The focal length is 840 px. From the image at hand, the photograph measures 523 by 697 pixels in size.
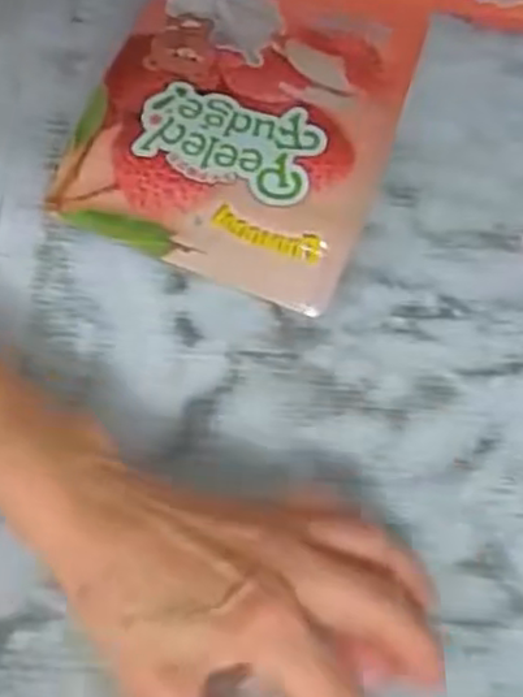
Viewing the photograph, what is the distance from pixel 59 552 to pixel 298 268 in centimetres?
19.5

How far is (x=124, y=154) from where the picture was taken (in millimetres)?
436

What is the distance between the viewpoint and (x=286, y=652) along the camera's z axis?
308 mm

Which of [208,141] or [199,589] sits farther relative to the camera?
[208,141]

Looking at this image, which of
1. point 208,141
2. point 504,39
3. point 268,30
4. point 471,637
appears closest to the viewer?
point 471,637

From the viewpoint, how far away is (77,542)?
1.002ft

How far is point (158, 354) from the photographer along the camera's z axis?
409 millimetres

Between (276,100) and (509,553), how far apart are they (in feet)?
0.82

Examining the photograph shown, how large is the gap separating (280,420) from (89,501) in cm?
12.0

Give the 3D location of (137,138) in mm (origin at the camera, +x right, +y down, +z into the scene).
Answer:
(-66, -113, 437)

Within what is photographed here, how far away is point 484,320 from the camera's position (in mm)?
450

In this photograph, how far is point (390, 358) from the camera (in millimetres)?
431

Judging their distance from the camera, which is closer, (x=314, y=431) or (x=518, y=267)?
(x=314, y=431)

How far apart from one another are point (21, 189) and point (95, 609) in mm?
231

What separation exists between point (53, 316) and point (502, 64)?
0.33m

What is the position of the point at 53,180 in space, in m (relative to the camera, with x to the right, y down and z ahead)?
(-0.111, -0.091, 0.435)

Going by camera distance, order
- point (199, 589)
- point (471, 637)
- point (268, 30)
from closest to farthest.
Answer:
point (199, 589), point (471, 637), point (268, 30)

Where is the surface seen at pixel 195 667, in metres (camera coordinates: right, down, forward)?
(-0.025, 0.110, 0.309)

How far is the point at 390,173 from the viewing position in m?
0.48

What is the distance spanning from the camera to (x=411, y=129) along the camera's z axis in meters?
0.50

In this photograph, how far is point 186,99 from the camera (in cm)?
44.9

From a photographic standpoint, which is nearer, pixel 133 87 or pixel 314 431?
pixel 314 431

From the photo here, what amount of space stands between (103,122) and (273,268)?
0.400ft
